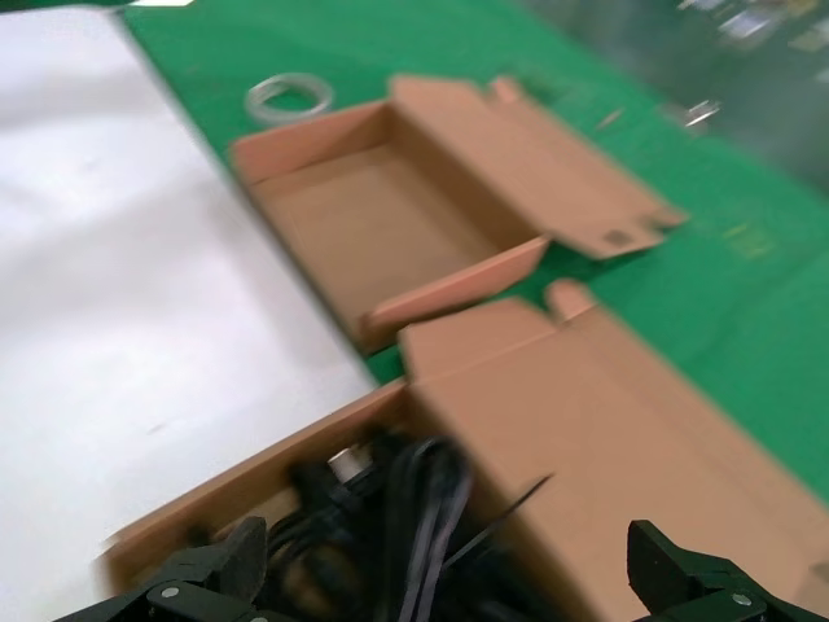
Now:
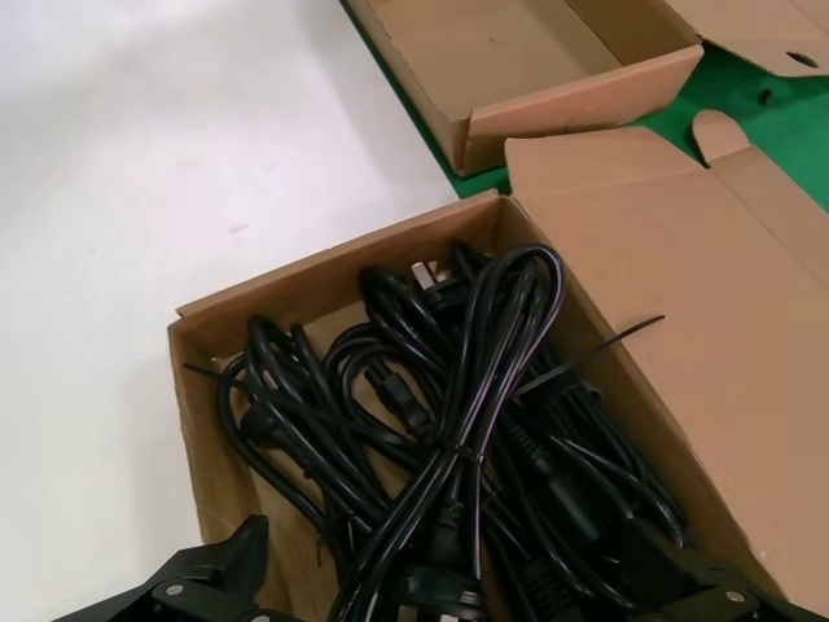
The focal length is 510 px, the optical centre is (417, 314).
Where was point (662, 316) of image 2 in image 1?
[553, 473]
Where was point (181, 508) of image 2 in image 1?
out of view
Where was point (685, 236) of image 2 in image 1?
[559, 394]
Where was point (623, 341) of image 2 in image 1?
[526, 504]
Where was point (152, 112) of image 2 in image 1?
[63, 315]
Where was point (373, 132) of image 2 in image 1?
[284, 319]
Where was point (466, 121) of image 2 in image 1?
[370, 314]
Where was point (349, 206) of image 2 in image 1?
[267, 394]
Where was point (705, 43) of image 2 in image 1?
[551, 231]
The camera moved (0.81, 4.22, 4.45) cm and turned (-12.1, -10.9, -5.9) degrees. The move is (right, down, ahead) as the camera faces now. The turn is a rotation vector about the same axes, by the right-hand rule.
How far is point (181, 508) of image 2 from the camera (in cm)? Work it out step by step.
In image 1: out of view, so can't triangulate
Depth by eye ≈ 25.6 cm
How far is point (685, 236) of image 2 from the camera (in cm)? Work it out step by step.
In image 1: (559, 394)
Lens distortion: small
With the camera's turn undone = (559, 394) rotated by (12.1, 10.9, 5.9) degrees = (664, 308)
Shift in y = 308 − 236 = 72 px
Pixels from centre = 308 − 314 = -6 px
Depth = (focal length × move down − pixels from centre × move ahead) / shift = (510 × 4.22 − (-6) × 4.45) / 72 = (2152.2 − (-26.7)) / 72 = 2178.9 / 72 = 30.3 cm
